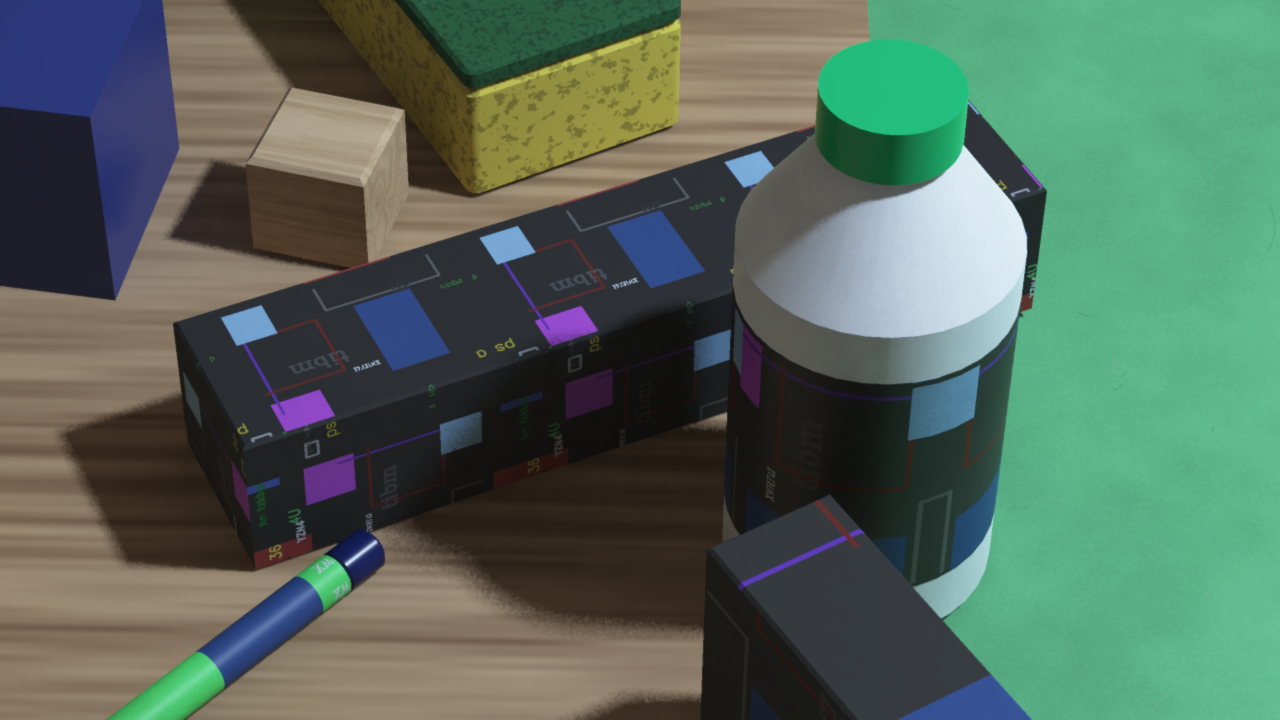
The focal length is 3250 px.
Looking at this photo, what's the depth of the box @ (488, 352)?
a) 28.4 inches
b) 45.8 inches

a

Which one's further back, the block @ (327, 178) or the bottle @ (878, 322)?
a) the bottle
b) the block

b

Give the depth of pixel (149, 164) relative to the camera.
a) 15.5 inches
b) 31.7 inches

b

Estimate how far from the lens pixel (847, 319) is.
a) 25.7 inches
b) 11.7 inches

a

How far is pixel (725, 670) from me, looking through this camera?
a) 151.2 inches
b) 84.2 inches
c) 26.1 inches
d) 46.8 inches

c

From this vantage point, how far off is pixel (319, 97)?
a) 16.7 inches
b) 31.5 inches

b

pixel (232, 427) further than 10 inches from cam
a) No
b) Yes

b

